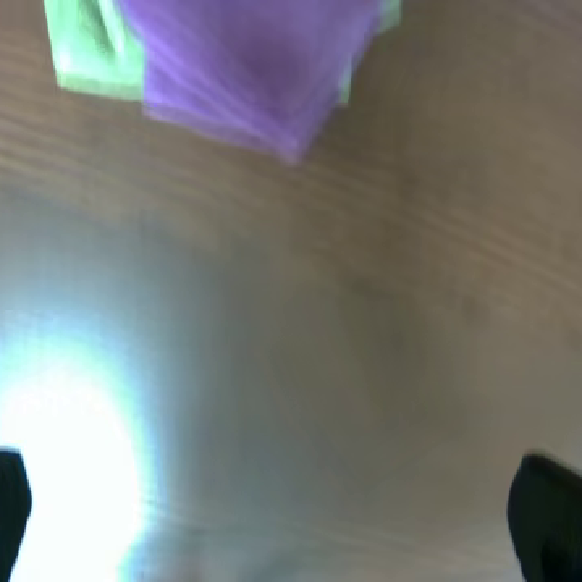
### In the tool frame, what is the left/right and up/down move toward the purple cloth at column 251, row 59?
Left: 0.6 cm, then up: 6.2 cm.

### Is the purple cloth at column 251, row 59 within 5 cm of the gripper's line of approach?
No.

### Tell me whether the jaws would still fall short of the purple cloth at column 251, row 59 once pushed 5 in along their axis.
Yes.

